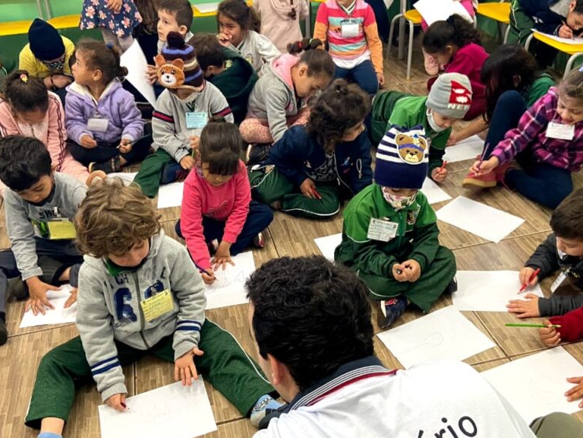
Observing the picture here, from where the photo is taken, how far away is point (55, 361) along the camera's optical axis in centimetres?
176

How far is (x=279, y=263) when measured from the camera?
3.69 feet

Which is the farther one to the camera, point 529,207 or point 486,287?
point 529,207

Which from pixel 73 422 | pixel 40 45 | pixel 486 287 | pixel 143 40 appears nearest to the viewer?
pixel 73 422

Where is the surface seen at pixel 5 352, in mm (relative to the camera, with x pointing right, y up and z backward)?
(-1038, -484, -1975)

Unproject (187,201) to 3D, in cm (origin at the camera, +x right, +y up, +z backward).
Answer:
(-42, 7, -221)

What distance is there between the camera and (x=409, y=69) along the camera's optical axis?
162 inches

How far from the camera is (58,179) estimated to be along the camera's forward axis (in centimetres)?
209

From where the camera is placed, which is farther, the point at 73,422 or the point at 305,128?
the point at 305,128

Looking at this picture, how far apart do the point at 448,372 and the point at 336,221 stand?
5.76ft

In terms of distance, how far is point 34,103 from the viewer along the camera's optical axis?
2.63 metres

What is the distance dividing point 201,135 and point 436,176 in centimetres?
135

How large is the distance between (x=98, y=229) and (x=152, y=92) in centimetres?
196

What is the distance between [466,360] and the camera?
1845mm

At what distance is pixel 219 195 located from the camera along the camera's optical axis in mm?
2272

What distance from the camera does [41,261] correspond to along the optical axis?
7.30 feet

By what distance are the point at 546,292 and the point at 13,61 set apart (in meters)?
3.97

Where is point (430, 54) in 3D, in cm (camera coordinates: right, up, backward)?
(85, 101, -329)

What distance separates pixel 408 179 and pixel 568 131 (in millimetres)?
1098

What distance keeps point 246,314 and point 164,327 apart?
0.36 metres

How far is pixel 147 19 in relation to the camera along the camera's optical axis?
387 centimetres

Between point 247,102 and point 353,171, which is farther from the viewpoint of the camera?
point 247,102

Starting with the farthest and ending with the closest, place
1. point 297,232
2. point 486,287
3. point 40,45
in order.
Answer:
point 40,45, point 297,232, point 486,287
